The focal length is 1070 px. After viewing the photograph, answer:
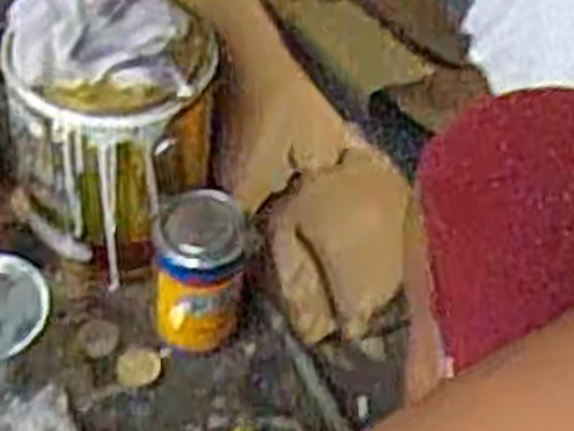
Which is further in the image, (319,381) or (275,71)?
(319,381)

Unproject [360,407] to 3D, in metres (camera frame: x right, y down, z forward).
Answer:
(0.060, 0.157, 0.873)

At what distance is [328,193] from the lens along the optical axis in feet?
2.816

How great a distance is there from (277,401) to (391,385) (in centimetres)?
9.7

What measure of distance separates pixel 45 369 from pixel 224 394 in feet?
0.484

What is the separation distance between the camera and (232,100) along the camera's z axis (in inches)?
31.51

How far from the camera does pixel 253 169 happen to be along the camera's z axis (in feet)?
2.753

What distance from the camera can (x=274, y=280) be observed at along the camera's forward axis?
34.54 inches

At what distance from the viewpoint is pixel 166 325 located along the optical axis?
0.856m

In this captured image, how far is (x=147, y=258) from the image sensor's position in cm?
90.1

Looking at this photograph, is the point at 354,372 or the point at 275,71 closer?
the point at 275,71

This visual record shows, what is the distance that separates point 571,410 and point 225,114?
47.7 cm

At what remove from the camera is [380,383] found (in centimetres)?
90.0

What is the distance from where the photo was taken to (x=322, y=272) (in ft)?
2.898

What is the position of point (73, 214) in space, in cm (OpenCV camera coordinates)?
(-17.4, -0.1, 86.0)

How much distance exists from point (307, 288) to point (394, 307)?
73mm

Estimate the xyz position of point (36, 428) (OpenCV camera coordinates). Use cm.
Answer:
(-19.4, 16.5, 81.0)

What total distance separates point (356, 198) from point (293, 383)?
165 mm

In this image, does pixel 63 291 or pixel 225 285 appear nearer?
pixel 225 285

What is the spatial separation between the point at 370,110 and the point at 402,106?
0.025 m

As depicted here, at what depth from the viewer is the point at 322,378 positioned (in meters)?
0.898
